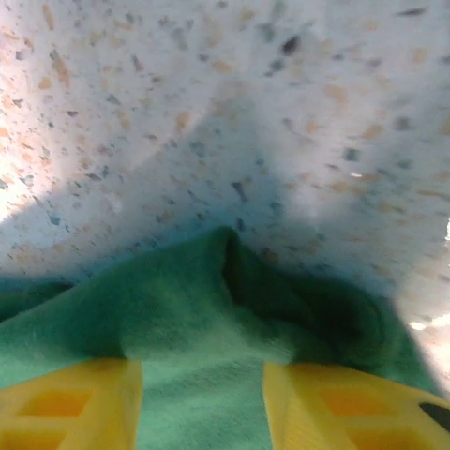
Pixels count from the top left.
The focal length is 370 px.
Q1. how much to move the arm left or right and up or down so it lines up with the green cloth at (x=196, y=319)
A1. 0.2 cm to the left and 1.8 cm up

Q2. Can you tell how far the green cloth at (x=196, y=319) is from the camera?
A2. 8.2 cm

